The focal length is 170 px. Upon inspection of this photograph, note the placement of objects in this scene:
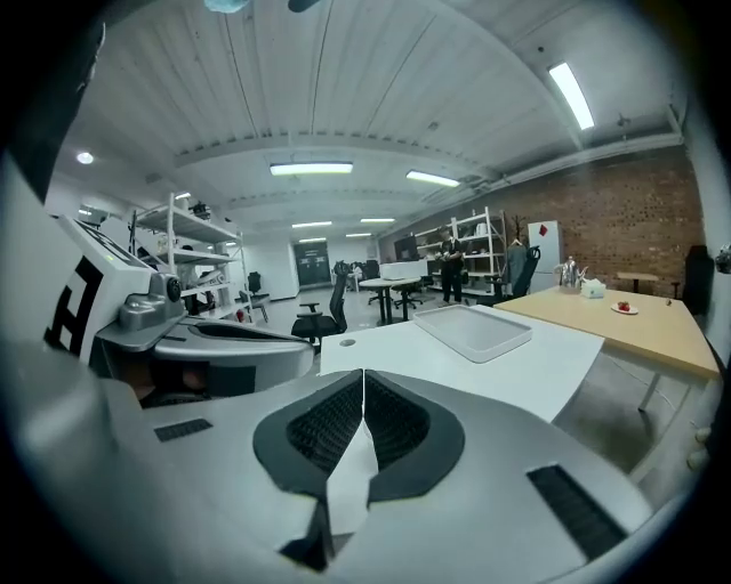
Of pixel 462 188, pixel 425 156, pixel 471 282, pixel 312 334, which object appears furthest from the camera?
pixel 471 282

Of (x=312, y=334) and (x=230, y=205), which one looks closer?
(x=312, y=334)

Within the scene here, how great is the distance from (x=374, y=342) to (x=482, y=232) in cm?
373.8

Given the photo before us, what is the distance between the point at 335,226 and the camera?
19.910ft

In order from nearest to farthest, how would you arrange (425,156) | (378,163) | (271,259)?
(425,156) < (378,163) < (271,259)

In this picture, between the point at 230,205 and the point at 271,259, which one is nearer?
the point at 230,205

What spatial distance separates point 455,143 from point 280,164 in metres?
2.631

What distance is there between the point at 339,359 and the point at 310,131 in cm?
261.4

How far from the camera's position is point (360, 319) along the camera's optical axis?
3.192m

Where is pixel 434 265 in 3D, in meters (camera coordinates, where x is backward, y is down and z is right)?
(-5.054, -0.691, 2.113)

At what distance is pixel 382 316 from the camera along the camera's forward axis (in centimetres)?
294.5

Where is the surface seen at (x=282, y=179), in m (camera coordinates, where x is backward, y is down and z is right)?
(-2.806, -2.073, -1.586)

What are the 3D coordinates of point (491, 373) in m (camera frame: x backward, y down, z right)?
(-0.313, 0.193, 0.282)

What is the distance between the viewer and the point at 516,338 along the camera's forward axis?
1.229ft

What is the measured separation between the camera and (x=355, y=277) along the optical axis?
6.334 meters

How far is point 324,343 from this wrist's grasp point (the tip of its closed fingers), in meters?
0.520

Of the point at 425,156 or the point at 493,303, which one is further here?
the point at 425,156

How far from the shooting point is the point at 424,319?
0.683 m

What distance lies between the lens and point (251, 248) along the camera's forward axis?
19.154 ft

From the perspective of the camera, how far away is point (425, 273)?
2.605 m

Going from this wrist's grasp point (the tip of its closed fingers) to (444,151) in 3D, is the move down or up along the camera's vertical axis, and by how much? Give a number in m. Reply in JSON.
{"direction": "up", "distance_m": 2.366}

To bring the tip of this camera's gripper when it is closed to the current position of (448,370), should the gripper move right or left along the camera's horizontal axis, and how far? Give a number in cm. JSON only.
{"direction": "right", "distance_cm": 20.2}

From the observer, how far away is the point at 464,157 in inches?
96.76

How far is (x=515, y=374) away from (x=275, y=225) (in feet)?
20.277

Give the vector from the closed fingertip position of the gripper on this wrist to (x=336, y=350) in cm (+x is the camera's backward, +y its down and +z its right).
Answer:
(-42.3, 14.9, -8.6)

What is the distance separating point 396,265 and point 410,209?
3.880m

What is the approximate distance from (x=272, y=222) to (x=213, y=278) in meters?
3.633
